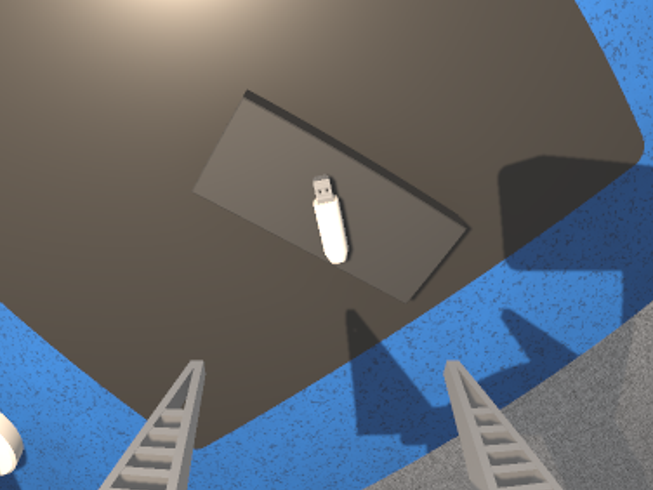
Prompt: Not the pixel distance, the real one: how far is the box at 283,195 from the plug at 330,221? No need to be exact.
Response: 1 inch

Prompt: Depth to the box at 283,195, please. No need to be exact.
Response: 10 inches

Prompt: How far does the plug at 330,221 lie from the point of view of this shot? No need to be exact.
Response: 10 inches

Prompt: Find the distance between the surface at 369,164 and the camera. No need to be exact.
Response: 10 inches

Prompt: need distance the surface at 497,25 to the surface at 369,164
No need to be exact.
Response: 4 inches

